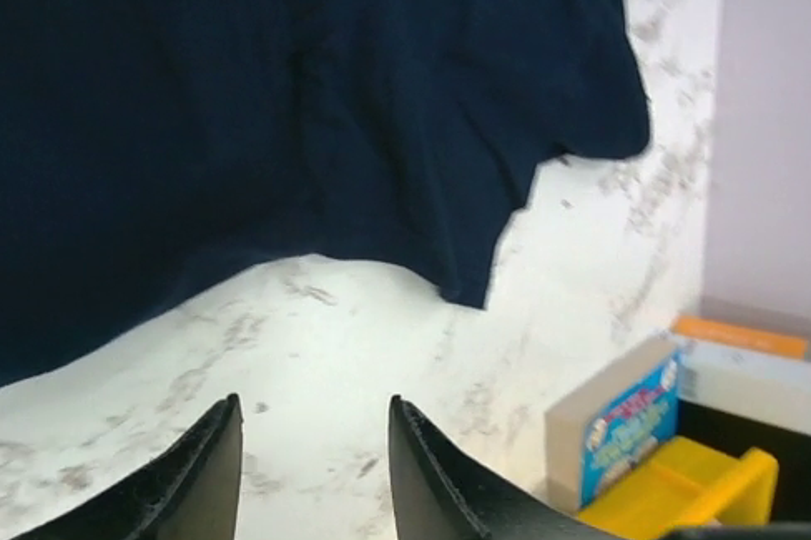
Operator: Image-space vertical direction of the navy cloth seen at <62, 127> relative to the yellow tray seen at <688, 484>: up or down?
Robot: Up
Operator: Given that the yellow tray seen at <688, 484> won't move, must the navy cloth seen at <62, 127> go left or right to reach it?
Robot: Right
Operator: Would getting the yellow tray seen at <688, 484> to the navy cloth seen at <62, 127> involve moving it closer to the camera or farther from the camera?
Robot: Closer
